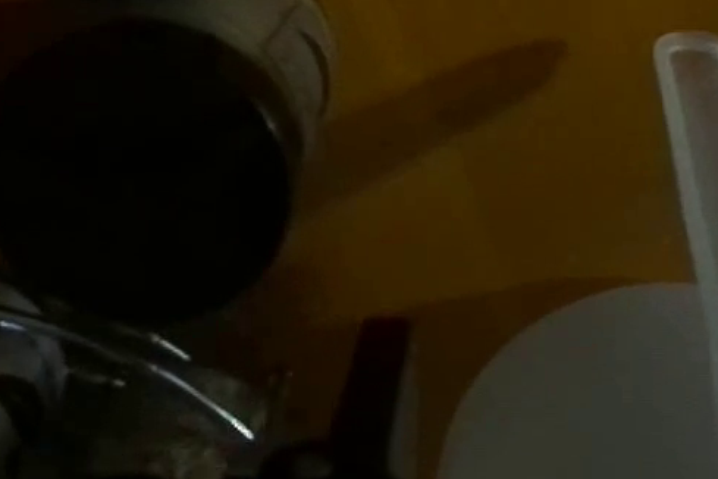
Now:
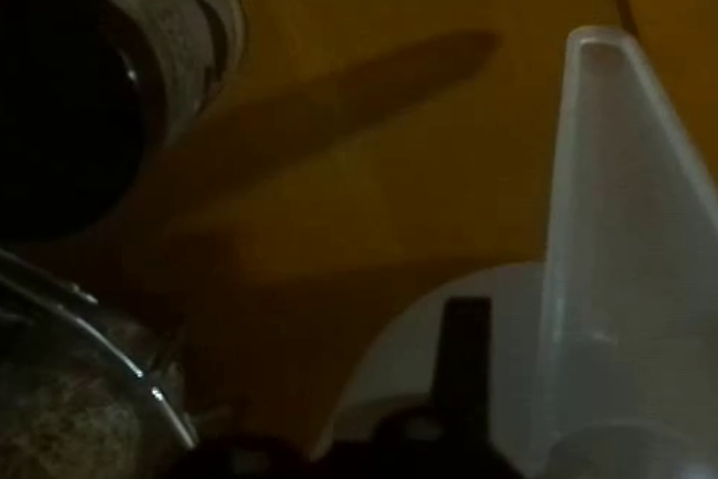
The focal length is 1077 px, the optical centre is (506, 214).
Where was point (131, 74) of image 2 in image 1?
[271, 128]
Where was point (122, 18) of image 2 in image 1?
[252, 69]
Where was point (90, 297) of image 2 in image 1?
[180, 352]
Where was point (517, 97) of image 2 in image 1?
[627, 112]
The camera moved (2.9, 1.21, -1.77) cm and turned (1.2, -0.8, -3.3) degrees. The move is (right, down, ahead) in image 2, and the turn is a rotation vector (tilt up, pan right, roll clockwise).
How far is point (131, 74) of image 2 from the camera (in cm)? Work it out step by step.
In image 1: (271, 128)
Lens distortion: small
With the camera's turn undone = (271, 128) rotated by (-1.2, 0.8, 3.3) degrees = (292, 138)
Disparity in x = 292 − 131 = 161 px
Pixels from centre = 292 − 506 = -214 px
Depth = (focal length × move right − pixels from centre × move ahead) ÷ disparity = (1077 × 2.9 − (-214) × (-1.77)) ÷ 161 = (3123.3 − 378.78) ÷ 161 = 2744.52 ÷ 161 = 17.0 cm
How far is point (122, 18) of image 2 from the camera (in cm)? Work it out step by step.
In image 1: (252, 69)
Lens distortion: small
With the camera's turn undone = (252, 69) rotated by (-1.2, 0.8, 3.3) degrees = (277, 78)
Disparity in x = 277 − 122 = 155 px
Pixels from centre = 277 − 506 = -229 px
Depth = (focal length × move right − pixels from centre × move ahead) ÷ disparity = (1077 × 2.9 − (-229) × (-1.77)) ÷ 155 = (3123.3 − 405.33) ÷ 155 = 2717.97 ÷ 155 = 17.5 cm
